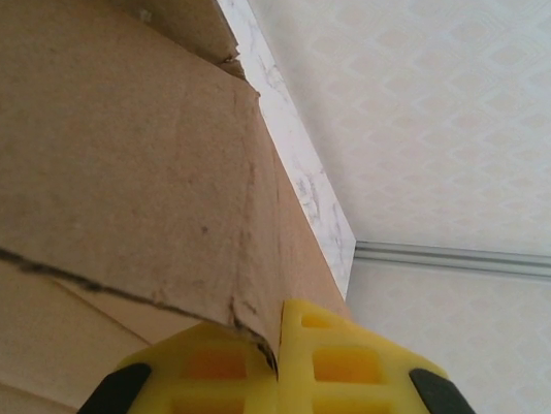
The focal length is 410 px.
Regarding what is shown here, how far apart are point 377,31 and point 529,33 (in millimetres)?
136

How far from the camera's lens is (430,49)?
1.311 feet

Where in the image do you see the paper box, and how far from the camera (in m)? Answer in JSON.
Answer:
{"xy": [102, 148], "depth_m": 0.062}

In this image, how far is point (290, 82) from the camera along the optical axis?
47.6 centimetres

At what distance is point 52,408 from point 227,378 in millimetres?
192

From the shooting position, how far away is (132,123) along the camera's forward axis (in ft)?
0.228

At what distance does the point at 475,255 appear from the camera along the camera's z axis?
74.8cm

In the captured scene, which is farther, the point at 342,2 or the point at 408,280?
the point at 408,280

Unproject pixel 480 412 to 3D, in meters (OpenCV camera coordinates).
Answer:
(0.329, 0.329, 0.649)

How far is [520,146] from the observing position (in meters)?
0.481

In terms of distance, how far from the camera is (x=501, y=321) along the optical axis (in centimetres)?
70.2

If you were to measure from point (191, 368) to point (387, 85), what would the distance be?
44.5 centimetres

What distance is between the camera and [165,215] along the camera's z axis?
0.063 m

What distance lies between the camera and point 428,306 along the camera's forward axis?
2.486ft

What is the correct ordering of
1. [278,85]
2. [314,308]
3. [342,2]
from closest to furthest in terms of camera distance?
[314,308] → [342,2] → [278,85]

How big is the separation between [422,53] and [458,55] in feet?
0.114

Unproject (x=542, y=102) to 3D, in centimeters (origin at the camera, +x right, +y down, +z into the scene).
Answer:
(28.0, -11.0, 41.7)

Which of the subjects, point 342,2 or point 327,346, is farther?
point 342,2
